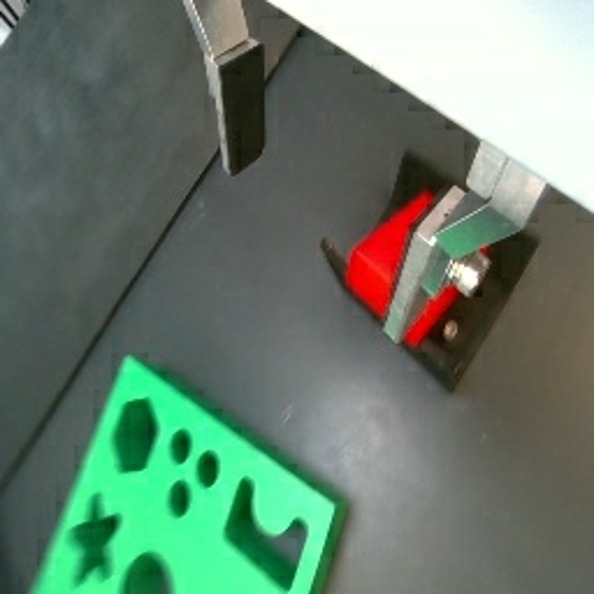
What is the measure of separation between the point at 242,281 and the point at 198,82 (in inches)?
7.29

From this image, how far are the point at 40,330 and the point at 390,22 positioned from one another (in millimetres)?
468

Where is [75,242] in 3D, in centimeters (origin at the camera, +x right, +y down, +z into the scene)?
(-24.5, -4.9, 41.2)

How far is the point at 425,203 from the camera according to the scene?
0.986 ft

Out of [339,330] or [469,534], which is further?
[339,330]

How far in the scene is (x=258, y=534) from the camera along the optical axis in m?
0.312

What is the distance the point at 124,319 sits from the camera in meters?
0.436

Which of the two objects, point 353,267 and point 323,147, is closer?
point 353,267

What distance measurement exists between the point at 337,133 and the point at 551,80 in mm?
351

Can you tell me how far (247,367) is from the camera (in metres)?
0.364

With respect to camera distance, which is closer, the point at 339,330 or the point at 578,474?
the point at 578,474

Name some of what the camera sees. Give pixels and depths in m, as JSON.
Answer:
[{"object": "red block", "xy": [390, 249], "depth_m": 0.260}, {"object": "fixture", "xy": [462, 337], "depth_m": 0.294}]

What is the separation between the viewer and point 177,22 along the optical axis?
400 millimetres

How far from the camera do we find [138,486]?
317mm

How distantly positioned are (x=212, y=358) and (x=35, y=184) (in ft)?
0.788

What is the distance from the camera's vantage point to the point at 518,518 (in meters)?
0.259

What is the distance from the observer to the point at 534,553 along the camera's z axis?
0.824 ft

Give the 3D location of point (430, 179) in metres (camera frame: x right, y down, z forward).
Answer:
(0.120, -0.077, 0.310)
